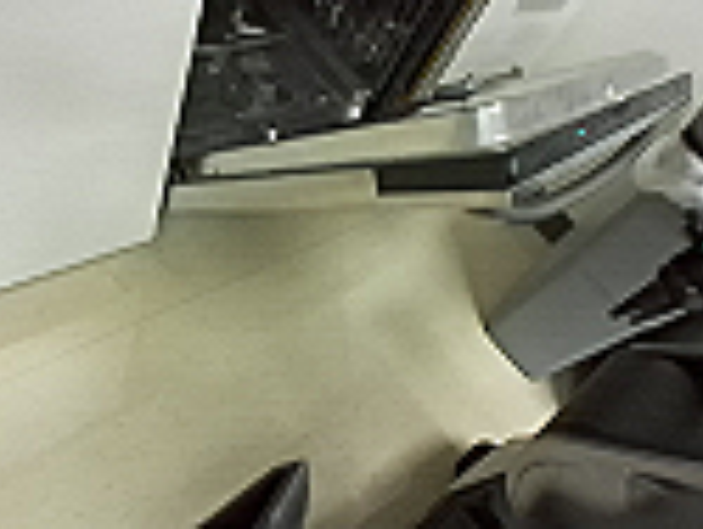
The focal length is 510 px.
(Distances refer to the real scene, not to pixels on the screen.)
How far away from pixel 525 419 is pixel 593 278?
0.40 m

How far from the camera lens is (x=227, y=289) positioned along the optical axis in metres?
1.08

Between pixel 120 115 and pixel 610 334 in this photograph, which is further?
pixel 610 334

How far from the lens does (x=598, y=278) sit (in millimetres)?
1030

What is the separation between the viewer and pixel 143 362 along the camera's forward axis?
0.93 meters

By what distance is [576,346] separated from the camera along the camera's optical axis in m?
1.15

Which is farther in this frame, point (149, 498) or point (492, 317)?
point (492, 317)

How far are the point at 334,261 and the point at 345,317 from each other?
0.501ft

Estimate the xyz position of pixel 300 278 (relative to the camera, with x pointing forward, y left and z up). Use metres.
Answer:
(1.174, 0.114, -0.032)

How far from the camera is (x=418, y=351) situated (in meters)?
1.20

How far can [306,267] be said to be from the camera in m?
1.20

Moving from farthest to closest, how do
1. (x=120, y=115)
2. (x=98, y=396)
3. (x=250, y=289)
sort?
(x=250, y=289), (x=98, y=396), (x=120, y=115)

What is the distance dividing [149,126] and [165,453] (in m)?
0.53

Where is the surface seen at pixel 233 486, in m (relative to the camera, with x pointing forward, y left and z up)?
(0.879, 0.199, -0.378)

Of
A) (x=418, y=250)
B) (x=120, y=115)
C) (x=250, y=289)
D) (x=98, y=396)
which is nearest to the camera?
(x=120, y=115)

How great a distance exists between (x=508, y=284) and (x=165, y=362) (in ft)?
3.17

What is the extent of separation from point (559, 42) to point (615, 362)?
3.887 feet

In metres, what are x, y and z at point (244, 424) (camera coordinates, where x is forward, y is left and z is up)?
(0.942, 0.193, -0.293)

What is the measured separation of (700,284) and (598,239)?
39.4cm

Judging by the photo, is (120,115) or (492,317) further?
(492,317)

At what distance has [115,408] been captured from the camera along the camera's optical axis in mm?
880

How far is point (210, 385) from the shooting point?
0.96 metres

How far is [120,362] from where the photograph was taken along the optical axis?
0.92m
